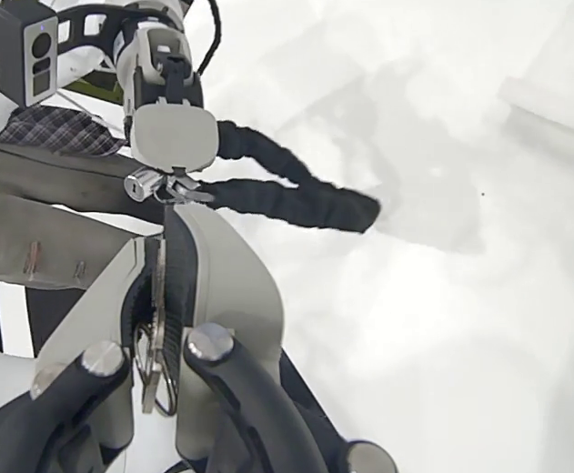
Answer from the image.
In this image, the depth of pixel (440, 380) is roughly 48 cm.
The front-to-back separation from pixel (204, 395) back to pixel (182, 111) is 19 cm.
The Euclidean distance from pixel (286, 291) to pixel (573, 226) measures 30 cm.
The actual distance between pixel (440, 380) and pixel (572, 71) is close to 31 cm.
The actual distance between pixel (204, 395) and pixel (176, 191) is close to 21 cm.
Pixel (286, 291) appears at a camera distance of 59 cm.
